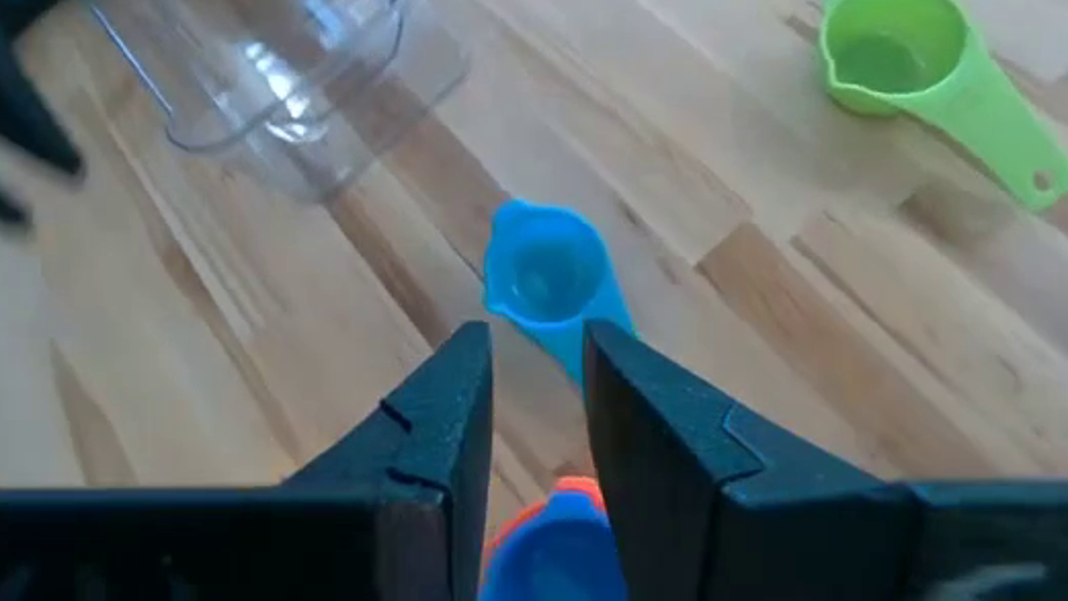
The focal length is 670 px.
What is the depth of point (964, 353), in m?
0.305
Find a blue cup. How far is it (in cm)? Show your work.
Position in the image: (552, 284)
Edge pixels: (520, 328), (598, 233)
Span in pixels = sqrt((598 - 520)^2 + (328 - 233)^2) = 123 px
Actual span ≈ 6.1 cm
Depth = focal length * actual span / span in pixels = 670 * 6.1 / 123 = 33.2 cm
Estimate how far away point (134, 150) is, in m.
0.456
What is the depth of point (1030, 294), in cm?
30.6
